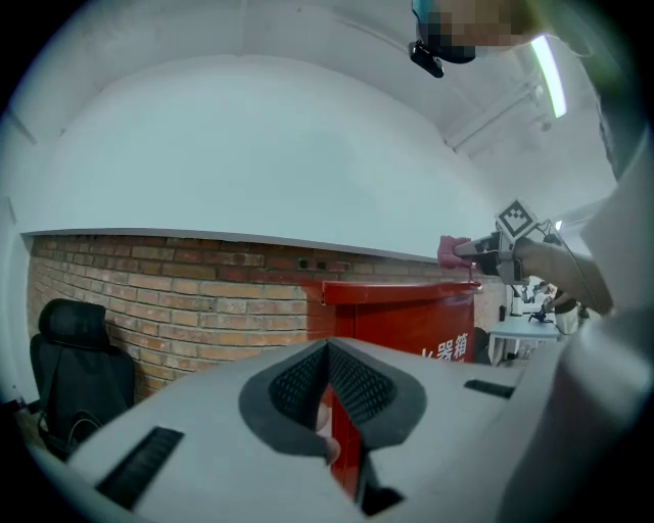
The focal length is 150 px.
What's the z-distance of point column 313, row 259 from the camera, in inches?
24.7 in
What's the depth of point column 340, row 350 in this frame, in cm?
9.3 cm
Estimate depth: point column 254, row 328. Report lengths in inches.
19.9 in
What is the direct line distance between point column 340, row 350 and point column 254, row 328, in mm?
526 mm
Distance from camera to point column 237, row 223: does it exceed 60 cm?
no
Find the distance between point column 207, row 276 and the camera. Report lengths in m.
0.477 m
